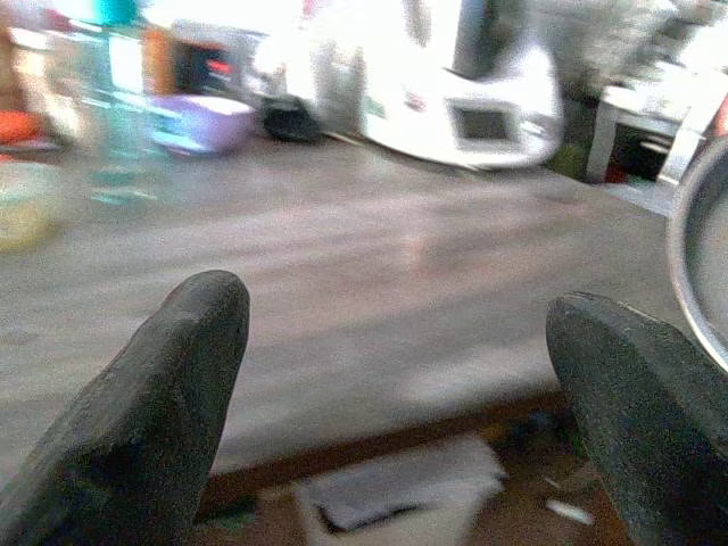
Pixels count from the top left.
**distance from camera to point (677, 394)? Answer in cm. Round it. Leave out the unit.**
6

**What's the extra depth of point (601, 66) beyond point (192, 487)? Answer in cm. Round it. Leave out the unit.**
76

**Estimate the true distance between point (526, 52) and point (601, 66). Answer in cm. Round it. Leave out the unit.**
22

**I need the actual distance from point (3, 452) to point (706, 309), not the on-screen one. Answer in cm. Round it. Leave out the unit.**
32

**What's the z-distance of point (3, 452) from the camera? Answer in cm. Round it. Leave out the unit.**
20

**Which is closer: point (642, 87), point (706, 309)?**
point (706, 309)

